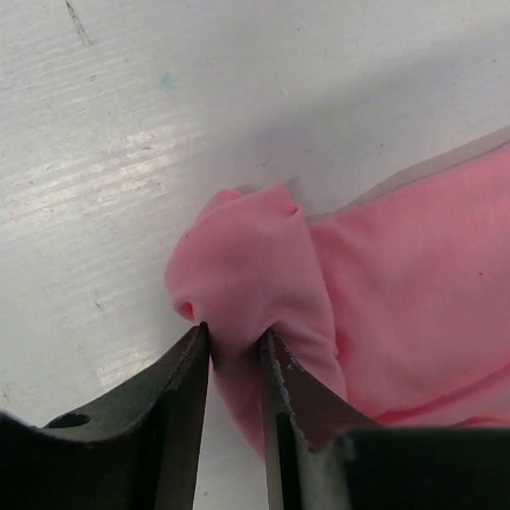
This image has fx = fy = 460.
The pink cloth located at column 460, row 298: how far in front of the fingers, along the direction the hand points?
2.7 centimeters.
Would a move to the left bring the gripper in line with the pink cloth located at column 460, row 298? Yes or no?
No.
